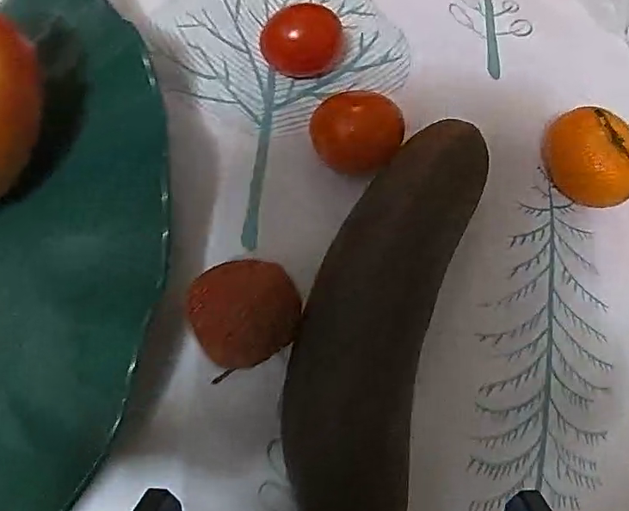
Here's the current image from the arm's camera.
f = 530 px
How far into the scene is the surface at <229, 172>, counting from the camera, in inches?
It's about 6.6 inches away.

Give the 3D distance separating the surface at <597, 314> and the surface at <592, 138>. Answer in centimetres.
That's roughly 6.7 centimetres.

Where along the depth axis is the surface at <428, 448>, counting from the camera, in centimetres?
Approximately 15.7 centimetres.

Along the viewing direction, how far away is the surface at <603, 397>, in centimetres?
Around 17.4 centimetres.

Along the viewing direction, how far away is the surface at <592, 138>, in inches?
I'd say 6.6 inches.

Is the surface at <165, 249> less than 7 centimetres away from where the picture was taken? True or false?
False.

